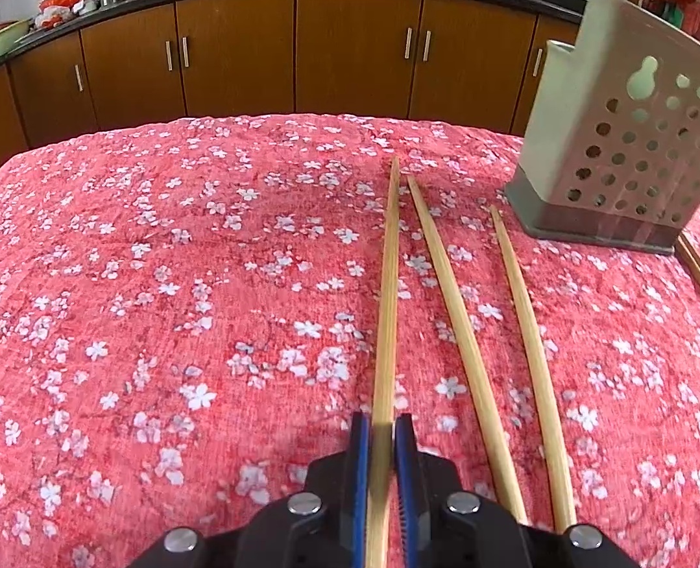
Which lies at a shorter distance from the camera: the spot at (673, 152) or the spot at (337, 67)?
The spot at (673, 152).
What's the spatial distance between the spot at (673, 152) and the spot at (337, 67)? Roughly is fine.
roughly 117 centimetres
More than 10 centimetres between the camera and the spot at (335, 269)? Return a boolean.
True
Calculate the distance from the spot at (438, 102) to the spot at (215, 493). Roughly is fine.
It's about 134 centimetres.
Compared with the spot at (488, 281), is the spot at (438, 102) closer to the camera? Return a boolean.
False
